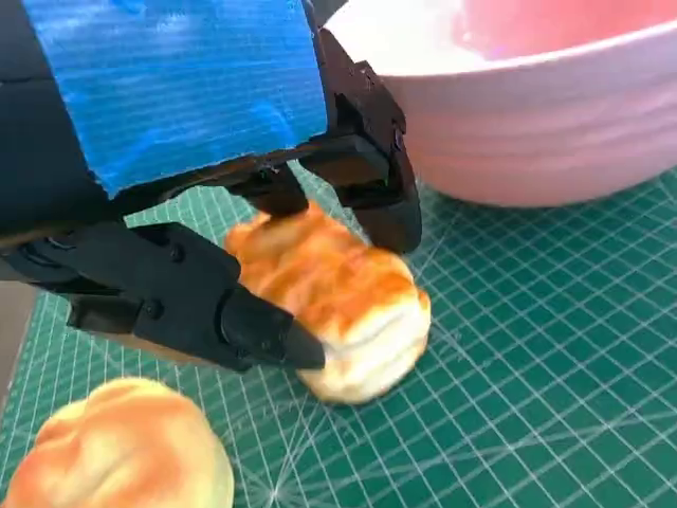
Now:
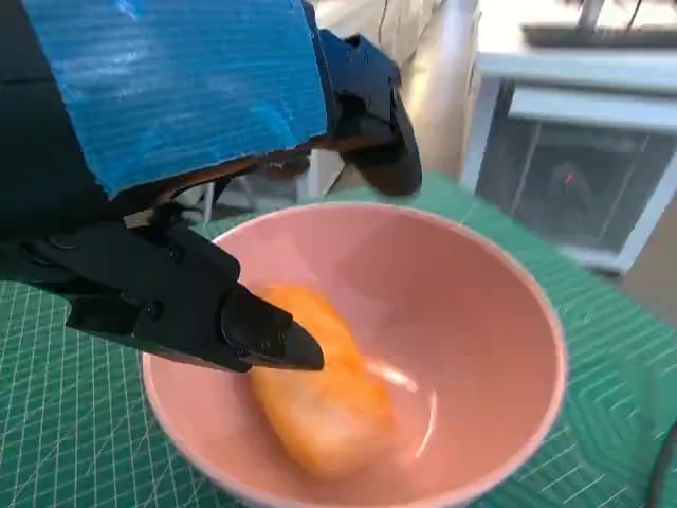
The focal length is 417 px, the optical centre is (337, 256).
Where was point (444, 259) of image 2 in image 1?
out of view
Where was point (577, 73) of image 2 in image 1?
out of view
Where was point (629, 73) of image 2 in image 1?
out of view
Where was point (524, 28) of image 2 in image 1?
out of view
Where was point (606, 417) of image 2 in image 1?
out of view
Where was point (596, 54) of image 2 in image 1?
out of view
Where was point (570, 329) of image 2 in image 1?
out of view
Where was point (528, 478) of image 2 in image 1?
out of view
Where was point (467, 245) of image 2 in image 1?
out of view
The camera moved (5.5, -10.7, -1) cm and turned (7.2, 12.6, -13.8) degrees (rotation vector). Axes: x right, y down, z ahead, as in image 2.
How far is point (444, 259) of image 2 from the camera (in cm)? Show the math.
In image 1: out of view, so can't triangulate
Depth by eye ≈ 26.5 cm
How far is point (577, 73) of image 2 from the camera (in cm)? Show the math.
In image 1: out of view, so can't triangulate
Depth by eye ≈ 78.0 cm
